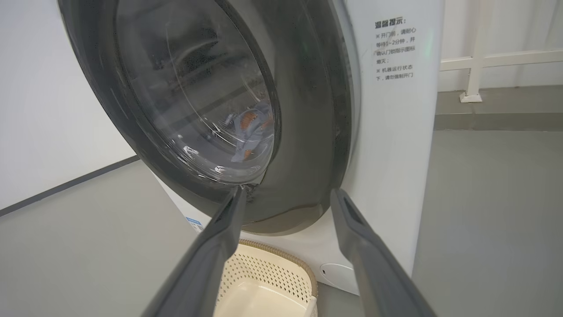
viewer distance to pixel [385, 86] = 6.3in
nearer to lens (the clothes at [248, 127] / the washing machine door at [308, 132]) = the washing machine door
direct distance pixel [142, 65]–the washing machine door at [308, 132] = 12.8in
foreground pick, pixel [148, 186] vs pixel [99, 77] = pixel [99, 77]
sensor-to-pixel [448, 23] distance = 27.0in
